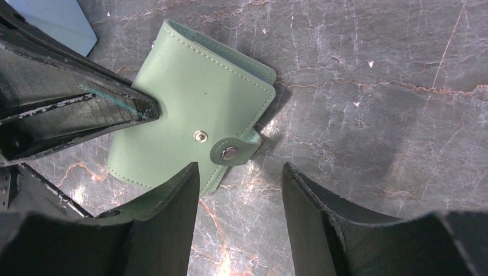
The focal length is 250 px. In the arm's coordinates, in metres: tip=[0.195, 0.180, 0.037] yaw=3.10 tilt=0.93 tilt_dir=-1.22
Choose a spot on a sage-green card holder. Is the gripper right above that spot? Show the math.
Sage-green card holder: pixel (196, 127)
Spot straight below the gripper: (260, 160)
Offset right in the picture ≈ -0.028 m
Offset up in the picture ≈ 0.023 m
Picture right, in the arm's axes = (cos(yaw), sin(yaw)) = (cos(3.10), sin(3.10)) = (-0.999, 0.042)
Picture up, in the arm's axes = (-sin(yaw), cos(yaw)) = (-0.042, -0.999)
Move = offset right * picture right + offset up * picture up = -0.028 * (-0.999, 0.042) + 0.023 * (-0.042, -0.999) = (0.027, -0.024) m
Target = tip + move = (0.195, 0.180) + (0.027, -0.024) = (0.222, 0.156) m
Distance to move = sqrt(0.027^2 + (-0.024)^2) = 0.036 m
Lined up (within 0.02 m)? 0.036 >= 0.02, so no
